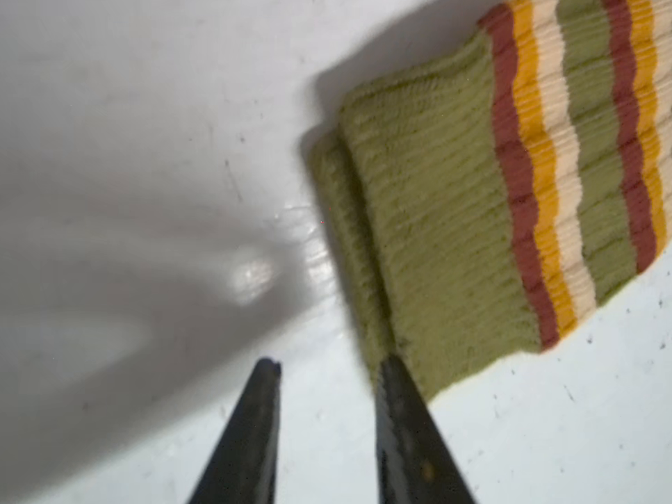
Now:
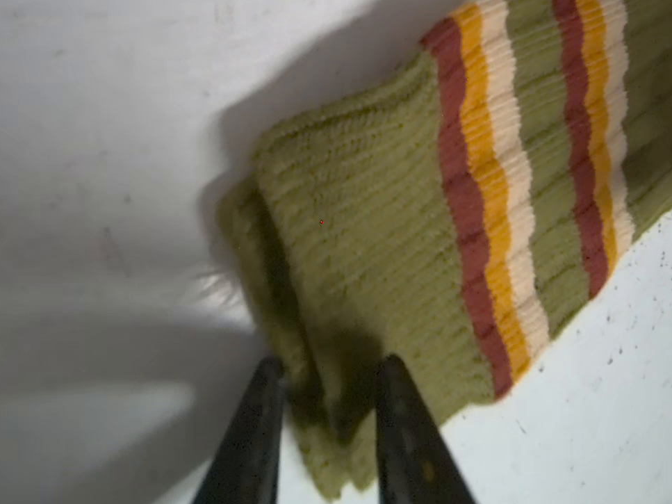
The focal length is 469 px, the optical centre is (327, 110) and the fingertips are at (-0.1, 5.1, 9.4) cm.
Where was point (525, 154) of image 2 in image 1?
[573, 129]
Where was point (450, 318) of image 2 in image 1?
[501, 267]
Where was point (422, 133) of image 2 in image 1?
[478, 100]
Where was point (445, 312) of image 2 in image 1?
[496, 261]
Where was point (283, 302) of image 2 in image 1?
[361, 232]
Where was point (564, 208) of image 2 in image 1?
[612, 183]
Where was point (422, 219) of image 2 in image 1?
[476, 176]
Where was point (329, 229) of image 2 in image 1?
[398, 174]
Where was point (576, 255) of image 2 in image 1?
[624, 229]
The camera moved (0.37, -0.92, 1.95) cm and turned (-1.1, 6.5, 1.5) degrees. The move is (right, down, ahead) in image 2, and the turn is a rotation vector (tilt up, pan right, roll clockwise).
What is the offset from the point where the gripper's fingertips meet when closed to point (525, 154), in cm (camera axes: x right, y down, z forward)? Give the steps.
Same point in image 1: (573, 129)
Lens distortion: small
Corrected for the turn = (573, 129) rotated by (1.1, -6.5, -1.5) degrees = (509, 114)
Parallax in y = 114 - 154 = -40 px
Pixels from centre = 114 - 110 = 4 px
Depth = (focal length · move down - pixels from centre · move ahead) / parallax = (469 · (-0.92) - 4 · 1.95) / (-40) = (-431.48 - 7.8) / (-40) = -439.28 / (-40) = 11.0 cm
Right of the camera = (x - centre x) · depth / focal length = (525 - 327) · 11.0 / 469 = 4.6 cm
Down from the camera = (y - centre y) · depth / focal length = (154 - 110) · 11.0 / 469 = 1.0 cm
Offset = (right, down, depth) - fingertips = (4.6, 1.0, 11.0) - (-0.1, 5.1, 9.4) = (4.7, -4.1, 1.6) cm
Between the fingers? no
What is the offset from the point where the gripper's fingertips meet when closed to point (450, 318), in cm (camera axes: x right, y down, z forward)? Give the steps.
Same point in image 1: (501, 267)
Lens distortion: small
Corrected for the turn = (501, 267) rotated by (1.1, -6.5, -1.5) degrees = (446, 248)
Parallax in y = 248 - 318 = -70 px
Pixels from centre = 248 - 110 = 138 px
Depth = (focal length · move down - pixels from centre · move ahead) / parallax = (469 · (-0.92) - 138 · 1.95) / (-70) = (-431.48 - 269.1) / (-70) = -700.58 / (-70) = 10.0 cm
Right of the camera ≈ 2.6 cm
Down from the camera ≈ 4.1 cm
Offset = (right, down, depth) - fingertips = (2.6, 4.1, 10.0) - (-0.1, 5.1, 9.4) = (2.7, -1.0, 0.6) cm
Between the fingers? maybe
